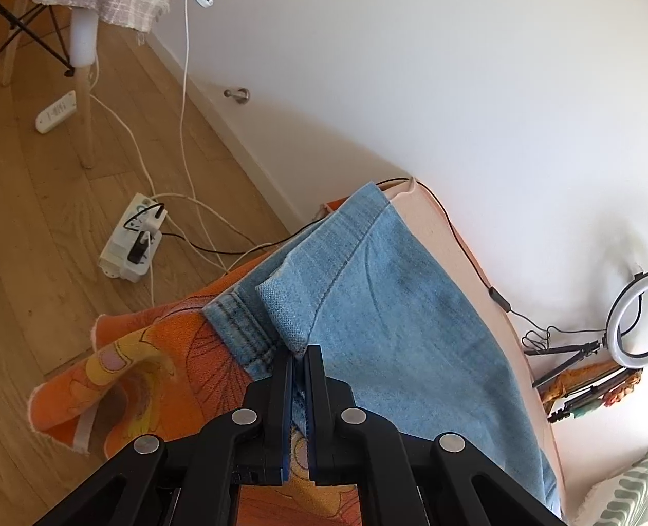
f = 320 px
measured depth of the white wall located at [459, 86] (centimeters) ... 50
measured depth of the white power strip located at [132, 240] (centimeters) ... 36
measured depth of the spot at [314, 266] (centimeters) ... 16
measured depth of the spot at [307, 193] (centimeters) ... 72
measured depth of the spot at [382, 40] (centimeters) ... 52
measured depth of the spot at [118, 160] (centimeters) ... 48
